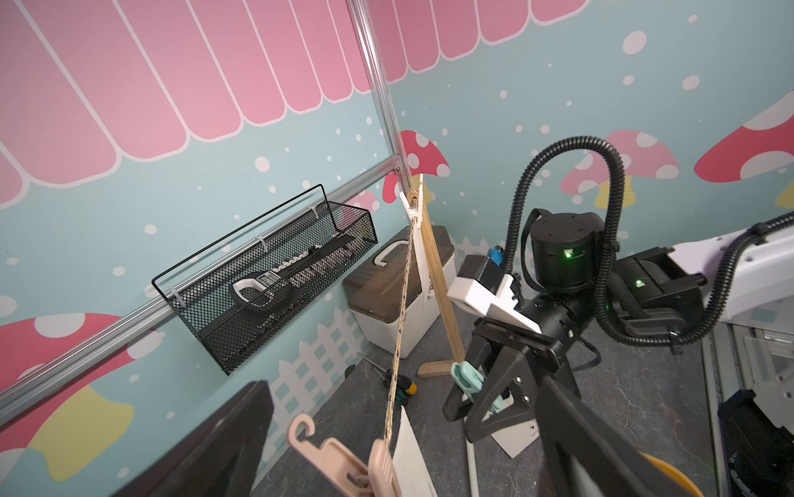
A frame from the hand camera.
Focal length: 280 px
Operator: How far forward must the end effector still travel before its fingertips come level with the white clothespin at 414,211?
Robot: 0.315 m
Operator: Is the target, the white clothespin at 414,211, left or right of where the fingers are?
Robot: right
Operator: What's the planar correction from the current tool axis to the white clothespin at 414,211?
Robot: 0.021 m right; 0.058 m down
